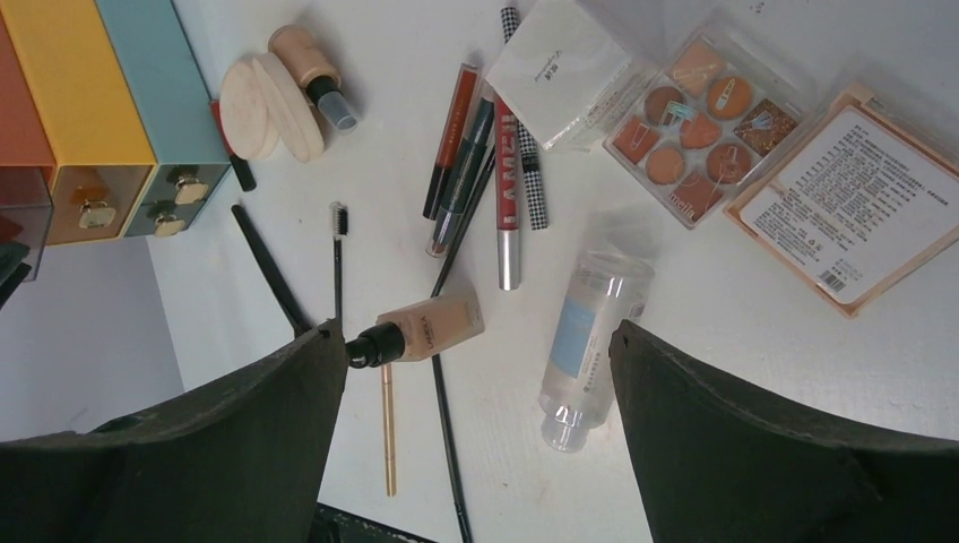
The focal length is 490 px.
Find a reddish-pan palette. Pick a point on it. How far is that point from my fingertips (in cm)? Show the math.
Where the fingertips would meet: at (478, 327), depth ≈ 14.9 cm
Reddish-pan palette: at (701, 126), depth ≈ 22.7 cm
Ahead = object depth - fingertip depth = 22.7 - 14.9 = 7.8 cm
Right of the fingertips ≈ 10.4 cm
Down from the fingertips ≈ -8.5 cm
Straight-line distance = √(ahead² + right² + down²) = √(7.8² + 10.4² + (-8.5)²) = 15.5 cm
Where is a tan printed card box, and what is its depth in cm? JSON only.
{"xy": [854, 204], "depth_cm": 19.4}
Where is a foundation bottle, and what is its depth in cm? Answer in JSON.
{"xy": [424, 330], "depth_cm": 29.9}
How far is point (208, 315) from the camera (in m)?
0.617
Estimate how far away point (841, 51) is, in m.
0.197
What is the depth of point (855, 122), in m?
0.191
